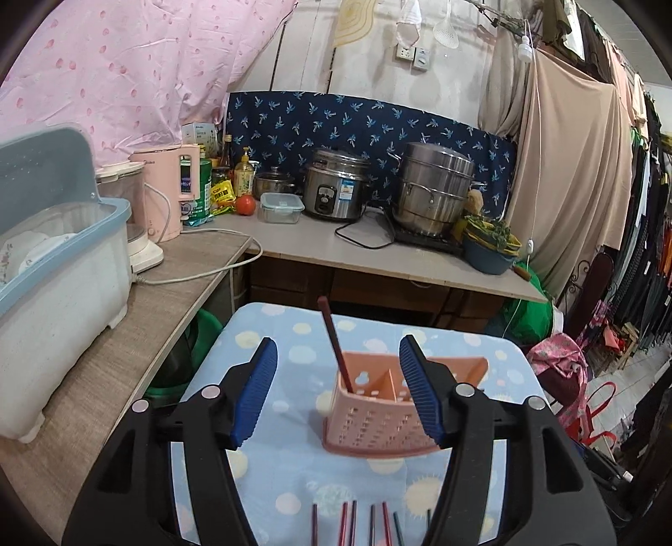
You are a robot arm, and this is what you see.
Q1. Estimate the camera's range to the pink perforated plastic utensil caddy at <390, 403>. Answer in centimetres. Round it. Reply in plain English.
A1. The pink perforated plastic utensil caddy at <390, 403> appears at a camera distance of 21 cm.

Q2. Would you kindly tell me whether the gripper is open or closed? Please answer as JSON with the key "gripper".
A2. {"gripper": "open"}

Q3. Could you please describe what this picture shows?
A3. A two-fingered gripper with blue pads reaches over a polka-dot-covered table holding a pink perforated basket and some sticks, in a kitchen area with cookers on a counter and clothes hanging to the right.

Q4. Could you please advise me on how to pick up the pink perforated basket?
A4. Grip it gently by its side wall and keep it upright so that the stick in it doesn't fall out.

